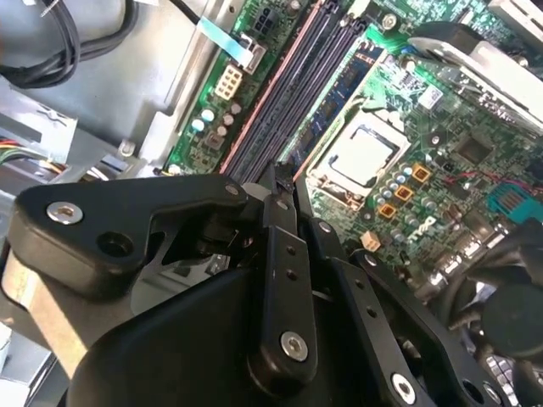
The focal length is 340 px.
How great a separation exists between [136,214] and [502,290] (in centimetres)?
22.0

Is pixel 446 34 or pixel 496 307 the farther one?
pixel 496 307

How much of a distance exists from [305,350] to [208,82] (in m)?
0.194

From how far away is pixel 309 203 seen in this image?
145mm

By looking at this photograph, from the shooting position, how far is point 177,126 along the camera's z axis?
0.795ft

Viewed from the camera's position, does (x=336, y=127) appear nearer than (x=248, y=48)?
No

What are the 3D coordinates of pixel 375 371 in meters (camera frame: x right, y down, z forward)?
(0.021, 0.033, 0.065)

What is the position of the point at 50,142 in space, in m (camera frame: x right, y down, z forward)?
(-0.130, -0.035, 0.196)

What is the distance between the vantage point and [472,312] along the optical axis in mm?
215

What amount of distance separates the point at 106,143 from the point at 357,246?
213 millimetres

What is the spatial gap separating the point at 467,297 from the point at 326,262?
0.173 metres

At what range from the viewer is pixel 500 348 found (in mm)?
189

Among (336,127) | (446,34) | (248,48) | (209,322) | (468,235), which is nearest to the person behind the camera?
(209,322)

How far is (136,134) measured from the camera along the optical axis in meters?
0.253

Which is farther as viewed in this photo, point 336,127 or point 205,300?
point 336,127

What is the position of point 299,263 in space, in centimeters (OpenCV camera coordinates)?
(0.8, 1.6, 9.0)

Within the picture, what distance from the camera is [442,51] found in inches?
6.11

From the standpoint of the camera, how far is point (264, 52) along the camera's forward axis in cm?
20.2

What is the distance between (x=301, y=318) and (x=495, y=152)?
0.237m

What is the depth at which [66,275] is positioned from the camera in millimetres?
65

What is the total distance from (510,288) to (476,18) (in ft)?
0.534

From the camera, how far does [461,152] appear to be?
0.780 ft

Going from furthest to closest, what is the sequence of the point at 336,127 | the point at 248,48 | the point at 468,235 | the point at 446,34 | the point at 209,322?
the point at 468,235 > the point at 336,127 > the point at 248,48 > the point at 446,34 > the point at 209,322
